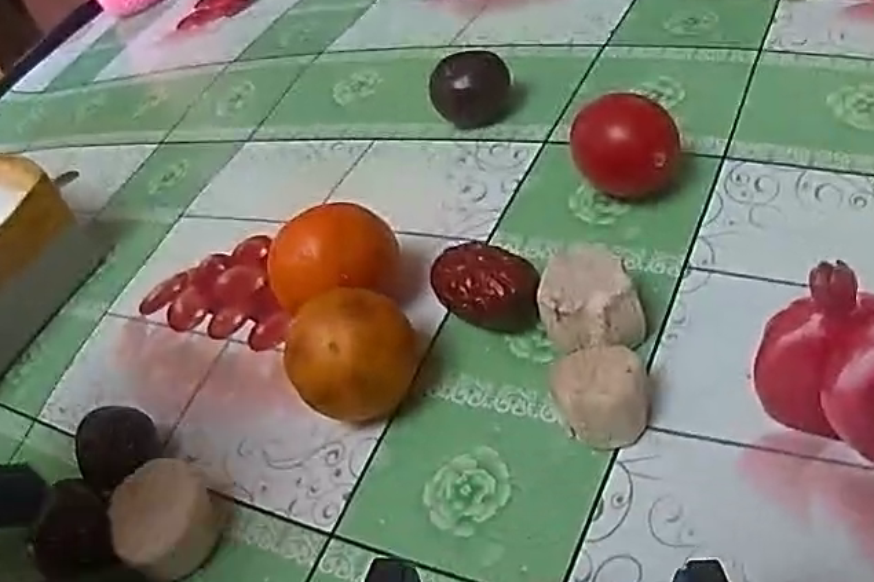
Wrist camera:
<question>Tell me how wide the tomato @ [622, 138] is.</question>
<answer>Measured across, the tomato @ [622, 138] comes to 3.0 centimeters.</answer>
